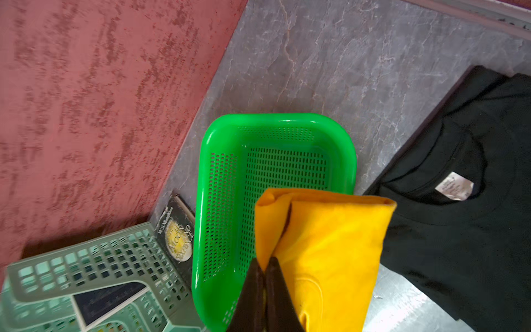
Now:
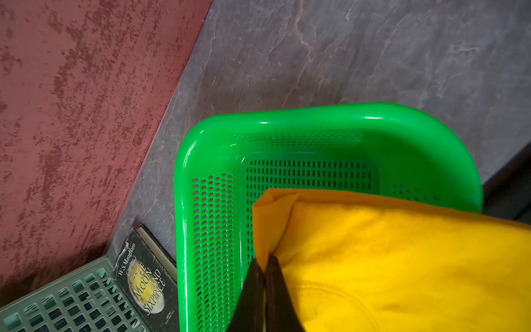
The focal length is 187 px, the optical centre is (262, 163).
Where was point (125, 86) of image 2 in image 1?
[174, 92]
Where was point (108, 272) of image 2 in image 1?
[150, 232]
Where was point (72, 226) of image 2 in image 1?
[130, 192]
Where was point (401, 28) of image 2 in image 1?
[349, 47]
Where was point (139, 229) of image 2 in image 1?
[176, 197]
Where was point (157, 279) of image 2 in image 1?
[187, 233]
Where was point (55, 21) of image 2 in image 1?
[144, 55]
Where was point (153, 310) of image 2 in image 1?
[183, 258]
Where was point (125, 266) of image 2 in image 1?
[164, 225]
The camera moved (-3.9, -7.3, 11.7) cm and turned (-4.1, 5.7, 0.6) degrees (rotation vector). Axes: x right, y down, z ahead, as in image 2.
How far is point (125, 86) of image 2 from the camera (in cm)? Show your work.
Match in image 1: (174, 92)
Lens distortion: small
Without the rotation = (174, 92) rotated by (4.1, -5.7, -0.6) degrees = (146, 73)
Disparity in x = 146 - 125 = 21 px
Pixels from centre = 146 - 262 = -116 px
Depth = (focal length × move right - pixels from centre × move ahead) / disparity = (187 × (-3.9) - (-116) × 11.7) / 21 = (-729.3 - (-1357.2)) / 21 = 627.9 / 21 = 29.9 cm
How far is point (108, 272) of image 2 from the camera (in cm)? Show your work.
Match in image 1: (150, 232)
Lens distortion: small, but non-square pixels can throw off triangulation
Depth ≈ 43.4 cm
